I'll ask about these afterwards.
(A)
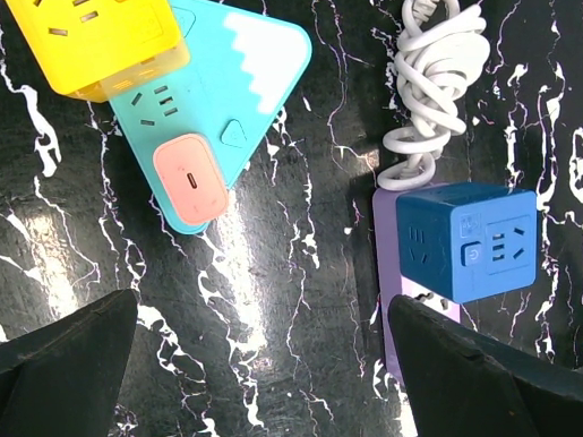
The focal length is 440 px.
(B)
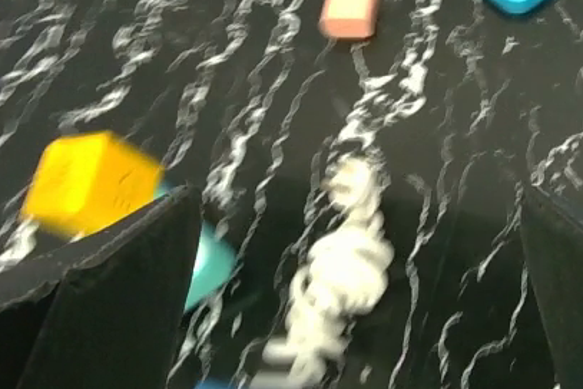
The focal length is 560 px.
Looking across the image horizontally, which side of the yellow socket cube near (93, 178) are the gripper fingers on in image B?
right
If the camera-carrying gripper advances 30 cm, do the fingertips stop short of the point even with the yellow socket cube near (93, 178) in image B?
no
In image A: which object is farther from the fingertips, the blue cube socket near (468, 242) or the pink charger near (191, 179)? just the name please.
the blue cube socket
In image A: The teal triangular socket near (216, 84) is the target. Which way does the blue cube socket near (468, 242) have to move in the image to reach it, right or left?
left
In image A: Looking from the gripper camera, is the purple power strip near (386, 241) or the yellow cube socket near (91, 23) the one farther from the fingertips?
the purple power strip
